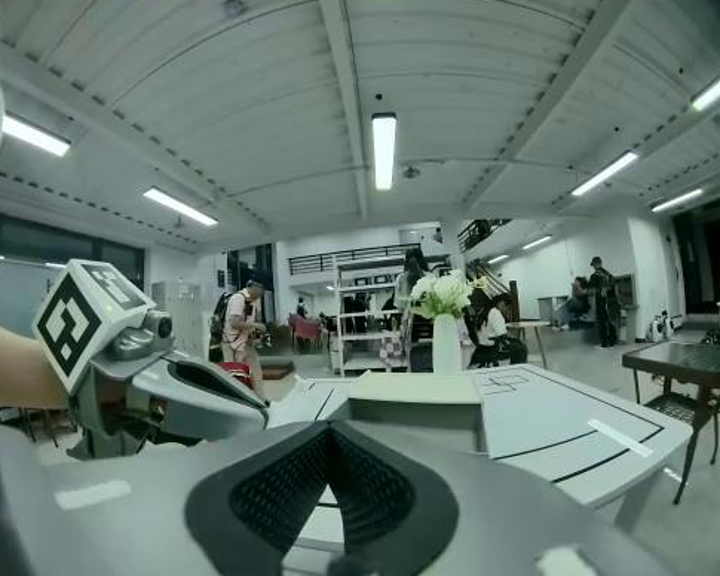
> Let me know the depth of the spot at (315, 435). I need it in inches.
Looks like 3.4in.
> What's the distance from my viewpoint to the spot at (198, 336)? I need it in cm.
Somewhere near 356.3cm.
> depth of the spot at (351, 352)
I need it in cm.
I'd say 370.2cm.
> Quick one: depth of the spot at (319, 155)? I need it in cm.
243.1cm.
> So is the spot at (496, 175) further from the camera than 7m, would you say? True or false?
False
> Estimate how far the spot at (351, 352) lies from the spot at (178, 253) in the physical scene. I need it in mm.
3972mm or so.
